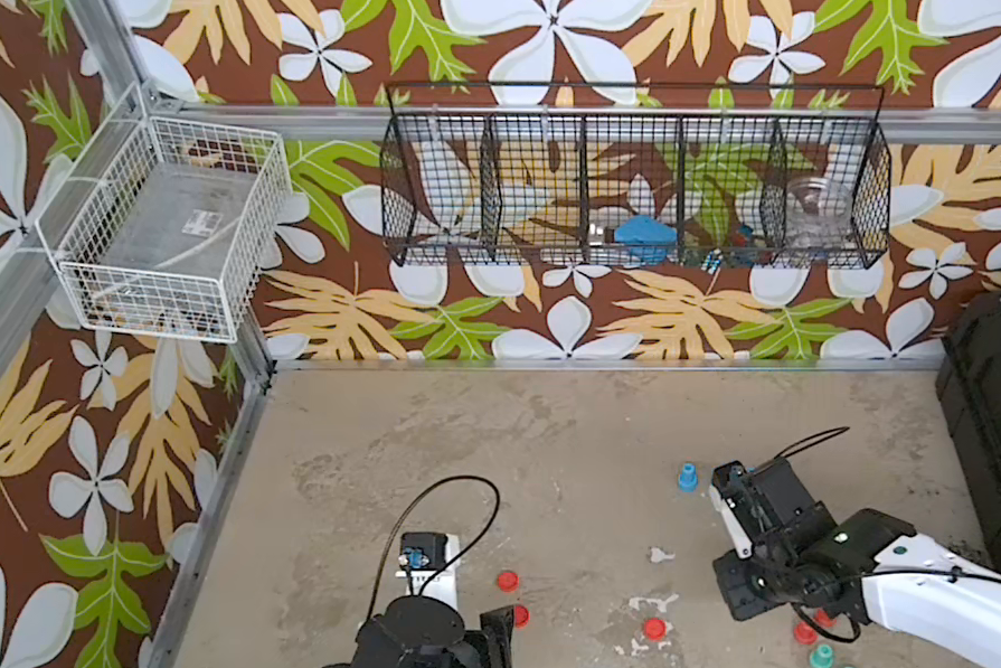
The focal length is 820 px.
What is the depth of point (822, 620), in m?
0.770
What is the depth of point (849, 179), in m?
0.985
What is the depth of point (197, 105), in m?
0.948
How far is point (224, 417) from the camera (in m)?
1.188
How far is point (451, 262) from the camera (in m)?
1.121
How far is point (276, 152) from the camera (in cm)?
93.8
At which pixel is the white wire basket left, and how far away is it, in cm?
(151, 224), 87.5 cm
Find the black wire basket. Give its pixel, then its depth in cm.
(644, 177), 102.1 cm
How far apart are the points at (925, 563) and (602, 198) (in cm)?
62.2
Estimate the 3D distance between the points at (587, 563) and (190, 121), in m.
0.683
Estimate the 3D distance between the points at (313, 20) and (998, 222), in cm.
86.5
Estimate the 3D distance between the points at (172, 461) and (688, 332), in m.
0.727
